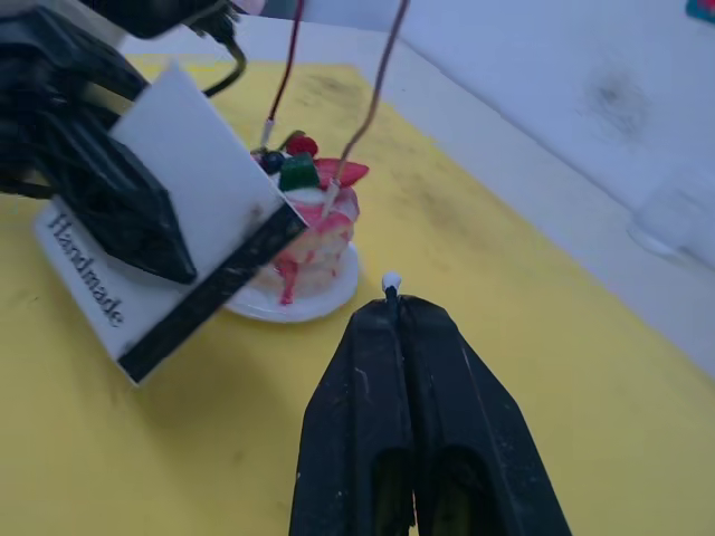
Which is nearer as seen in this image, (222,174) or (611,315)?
(222,174)

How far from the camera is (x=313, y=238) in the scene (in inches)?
9.51

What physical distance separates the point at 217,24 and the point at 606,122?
0.63 metres

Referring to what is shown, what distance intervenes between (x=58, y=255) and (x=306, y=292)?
0.444ft

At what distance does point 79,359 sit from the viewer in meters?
0.21

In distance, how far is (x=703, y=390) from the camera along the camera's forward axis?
0.36m

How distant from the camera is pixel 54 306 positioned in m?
0.22

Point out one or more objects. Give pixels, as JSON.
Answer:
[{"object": "white-tipped match", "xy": [389, 284]}, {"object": "cake", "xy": [304, 229]}]

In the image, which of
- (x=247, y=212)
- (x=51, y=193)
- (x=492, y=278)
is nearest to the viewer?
(x=247, y=212)

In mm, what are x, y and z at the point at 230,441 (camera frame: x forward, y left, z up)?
(205, 61, -84)

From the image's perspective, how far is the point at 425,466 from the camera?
6.1cm

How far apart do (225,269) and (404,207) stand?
0.960ft

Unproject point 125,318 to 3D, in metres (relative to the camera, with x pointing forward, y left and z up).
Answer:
(0.148, 0.080, -0.019)

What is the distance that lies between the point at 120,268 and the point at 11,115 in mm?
61

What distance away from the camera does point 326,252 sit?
0.25 m

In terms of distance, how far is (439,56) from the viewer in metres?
0.84

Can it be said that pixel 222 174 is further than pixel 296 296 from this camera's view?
No

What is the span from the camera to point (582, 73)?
656 millimetres
